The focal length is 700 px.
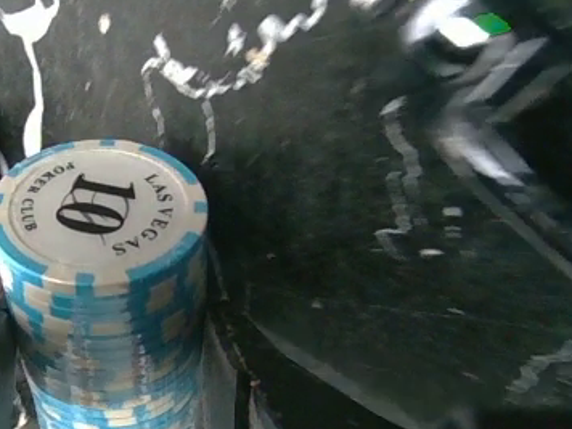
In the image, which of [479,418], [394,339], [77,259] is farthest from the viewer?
[394,339]

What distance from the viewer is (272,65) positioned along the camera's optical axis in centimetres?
12.0

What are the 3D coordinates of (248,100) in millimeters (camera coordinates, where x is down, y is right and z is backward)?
(-20, -7, -127)

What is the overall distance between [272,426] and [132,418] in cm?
6.6

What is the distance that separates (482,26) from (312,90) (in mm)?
35

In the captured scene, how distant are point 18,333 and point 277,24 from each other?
74mm

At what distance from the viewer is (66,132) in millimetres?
160

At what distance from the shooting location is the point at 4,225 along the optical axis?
11.5 cm

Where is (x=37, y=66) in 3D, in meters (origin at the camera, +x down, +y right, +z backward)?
(-0.034, -0.057, -0.154)

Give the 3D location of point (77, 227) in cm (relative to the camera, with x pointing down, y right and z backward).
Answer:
(0.2, -3.6, -11.8)

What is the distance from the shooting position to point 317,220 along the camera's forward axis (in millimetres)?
132

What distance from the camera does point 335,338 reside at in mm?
145

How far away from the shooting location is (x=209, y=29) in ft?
0.405

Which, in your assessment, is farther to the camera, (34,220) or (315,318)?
(315,318)

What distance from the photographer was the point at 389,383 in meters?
0.142

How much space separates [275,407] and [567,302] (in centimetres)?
5.1

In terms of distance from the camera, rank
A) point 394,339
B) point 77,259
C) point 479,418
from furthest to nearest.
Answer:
point 394,339, point 77,259, point 479,418

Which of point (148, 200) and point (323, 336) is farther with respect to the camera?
point (323, 336)

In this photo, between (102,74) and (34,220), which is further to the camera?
(102,74)

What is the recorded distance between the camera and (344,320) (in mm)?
140

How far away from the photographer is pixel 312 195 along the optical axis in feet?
0.424

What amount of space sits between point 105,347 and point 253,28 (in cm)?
6.1
